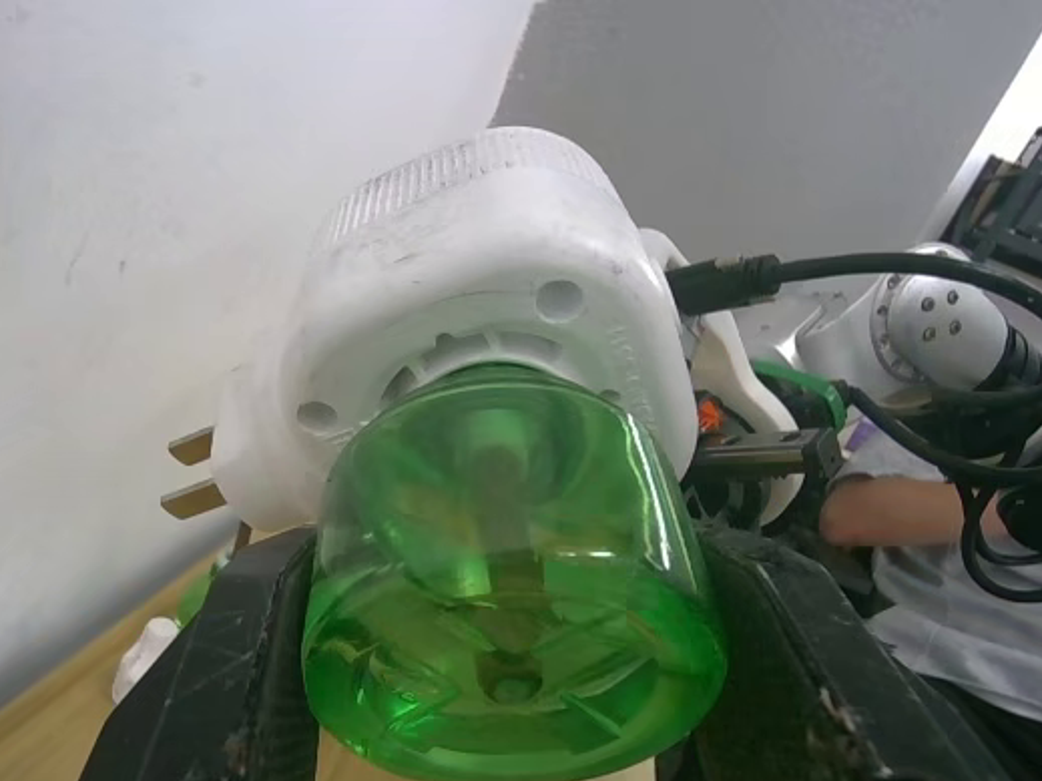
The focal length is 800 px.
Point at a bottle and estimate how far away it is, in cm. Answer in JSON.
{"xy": [502, 605], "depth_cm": 7.5}
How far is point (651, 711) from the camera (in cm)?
8.1
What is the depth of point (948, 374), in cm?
31.6
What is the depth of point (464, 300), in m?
0.099
